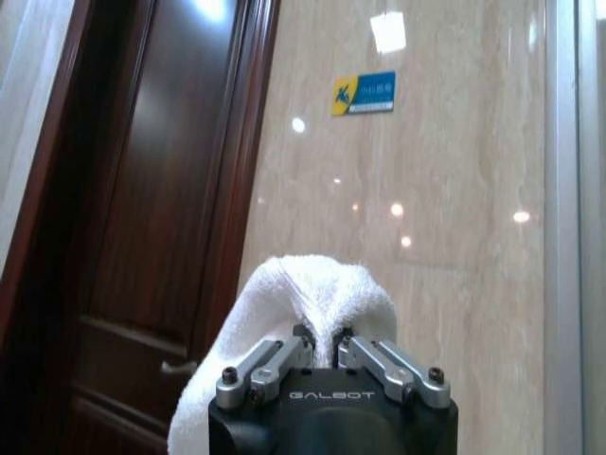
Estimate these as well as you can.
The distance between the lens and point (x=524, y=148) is 48.9 cm.
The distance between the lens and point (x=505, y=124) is 50.6 cm.
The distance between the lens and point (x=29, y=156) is 107.8 cm.
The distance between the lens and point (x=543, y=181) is 47.0 cm.
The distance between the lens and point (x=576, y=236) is 41.1 cm.
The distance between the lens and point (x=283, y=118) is 67.5 cm.
